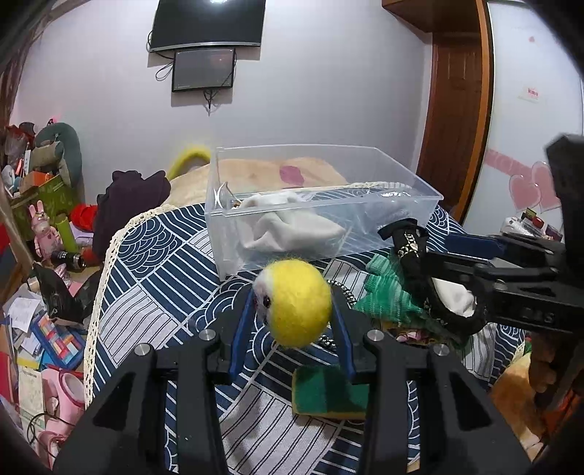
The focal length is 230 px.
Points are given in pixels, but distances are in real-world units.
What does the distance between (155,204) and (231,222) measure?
1.976ft

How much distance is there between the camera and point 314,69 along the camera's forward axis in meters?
1.307

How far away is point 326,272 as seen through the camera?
0.216 meters

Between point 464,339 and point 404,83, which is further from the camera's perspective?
point 404,83

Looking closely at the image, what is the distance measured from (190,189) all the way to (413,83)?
7.386 ft

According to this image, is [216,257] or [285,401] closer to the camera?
[285,401]

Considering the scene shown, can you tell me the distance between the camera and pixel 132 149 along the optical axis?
115.3 cm

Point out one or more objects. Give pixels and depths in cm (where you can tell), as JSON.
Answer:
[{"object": "clear plastic bin", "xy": [401, 204]}, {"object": "blue patterned bedspread", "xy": [164, 277], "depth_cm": 19.5}, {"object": "green knit cloth", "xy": [386, 296], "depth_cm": 16.6}, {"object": "floor", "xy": [91, 273]}, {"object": "white cloth", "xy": [292, 227], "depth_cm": 18.7}, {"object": "yellow felt ball", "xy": [298, 305], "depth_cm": 9.7}]

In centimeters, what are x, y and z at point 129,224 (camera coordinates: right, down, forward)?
(-23.1, -1.7, 25.8)

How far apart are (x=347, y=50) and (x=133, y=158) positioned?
1.779m

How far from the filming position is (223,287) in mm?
193

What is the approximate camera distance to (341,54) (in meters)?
1.283

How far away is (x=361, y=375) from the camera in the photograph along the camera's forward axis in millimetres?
63

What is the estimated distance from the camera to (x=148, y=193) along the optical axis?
625 millimetres

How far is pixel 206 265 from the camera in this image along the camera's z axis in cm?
21.3

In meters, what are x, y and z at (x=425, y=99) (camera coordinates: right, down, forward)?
(1.390, -1.428, 1.702)

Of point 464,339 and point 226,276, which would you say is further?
point 226,276

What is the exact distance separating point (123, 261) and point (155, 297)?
75 millimetres
